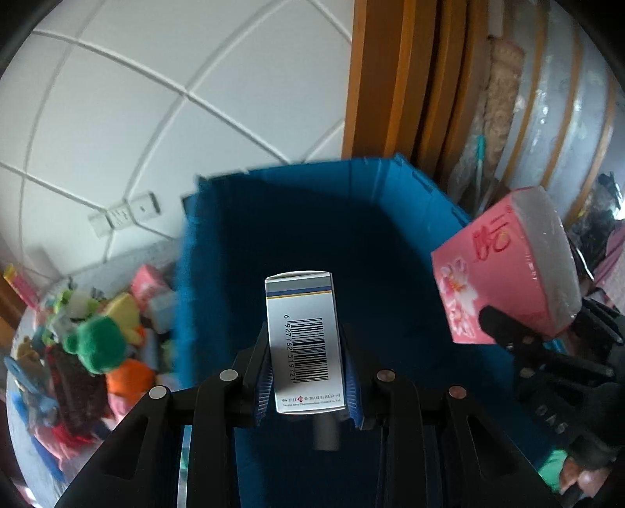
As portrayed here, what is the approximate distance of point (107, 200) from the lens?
0.524 m

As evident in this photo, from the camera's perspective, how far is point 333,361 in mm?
99

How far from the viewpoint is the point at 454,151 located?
70.3cm

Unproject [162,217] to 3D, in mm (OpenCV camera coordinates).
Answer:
(-462, -152, 654)

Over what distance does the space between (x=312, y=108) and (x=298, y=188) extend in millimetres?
340

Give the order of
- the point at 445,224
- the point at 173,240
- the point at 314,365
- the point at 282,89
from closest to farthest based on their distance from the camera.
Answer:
the point at 314,365
the point at 445,224
the point at 282,89
the point at 173,240

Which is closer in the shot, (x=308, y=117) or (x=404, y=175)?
(x=404, y=175)

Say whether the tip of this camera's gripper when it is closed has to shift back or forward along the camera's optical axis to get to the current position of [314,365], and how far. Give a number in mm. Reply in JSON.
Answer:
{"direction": "back", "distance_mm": 33}

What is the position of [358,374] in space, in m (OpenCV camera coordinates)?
(0.018, 0.039, 0.077)

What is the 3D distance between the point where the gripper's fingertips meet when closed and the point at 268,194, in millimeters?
356

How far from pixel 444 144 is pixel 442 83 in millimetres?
256

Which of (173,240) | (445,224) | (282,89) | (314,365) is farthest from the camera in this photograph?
(173,240)

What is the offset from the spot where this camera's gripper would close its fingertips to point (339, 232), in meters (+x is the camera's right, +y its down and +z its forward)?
(0.073, -0.110, 0.416)

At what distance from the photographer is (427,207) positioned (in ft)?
1.288

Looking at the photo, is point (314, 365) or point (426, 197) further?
point (426, 197)

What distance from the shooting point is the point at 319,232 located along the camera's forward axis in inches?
20.82

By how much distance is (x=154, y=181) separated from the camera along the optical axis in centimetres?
56.8

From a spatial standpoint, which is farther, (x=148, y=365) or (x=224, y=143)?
(x=224, y=143)

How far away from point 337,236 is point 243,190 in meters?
0.240

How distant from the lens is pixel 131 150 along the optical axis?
0.471 metres

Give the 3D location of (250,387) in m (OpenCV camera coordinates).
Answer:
(-0.019, 0.041, 0.071)

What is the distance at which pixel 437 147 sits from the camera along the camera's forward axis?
67.0 centimetres

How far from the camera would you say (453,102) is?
56.0 cm

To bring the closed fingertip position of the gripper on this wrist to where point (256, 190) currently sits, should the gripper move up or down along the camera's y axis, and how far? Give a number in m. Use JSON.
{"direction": "up", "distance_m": 0.172}

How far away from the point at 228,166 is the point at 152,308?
450mm

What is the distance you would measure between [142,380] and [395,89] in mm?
930

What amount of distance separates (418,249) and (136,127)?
2.466 ft
